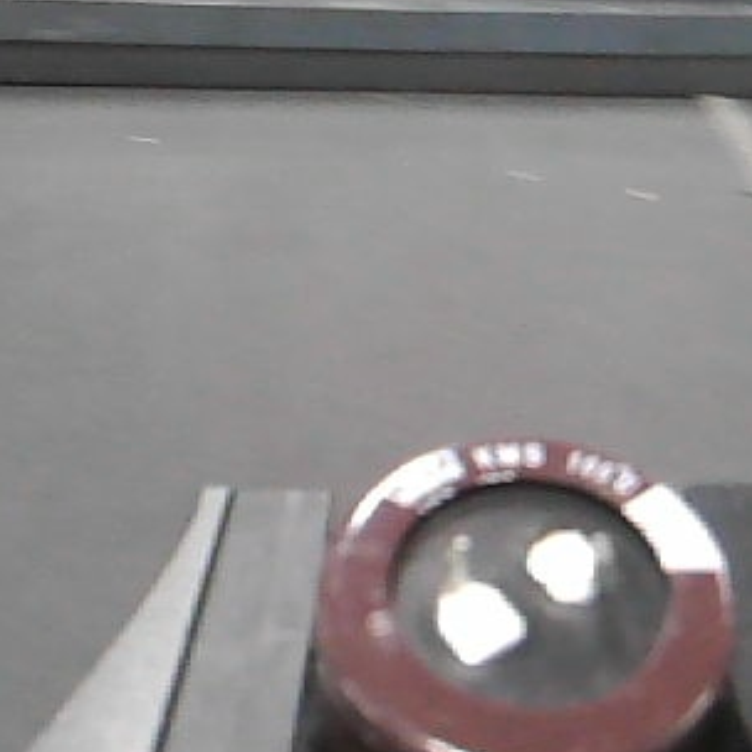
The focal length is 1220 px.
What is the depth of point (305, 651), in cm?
8.9
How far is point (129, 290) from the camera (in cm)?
78.1
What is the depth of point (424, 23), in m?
1.063
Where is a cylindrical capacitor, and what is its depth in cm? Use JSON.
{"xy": [525, 629], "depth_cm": 9.0}
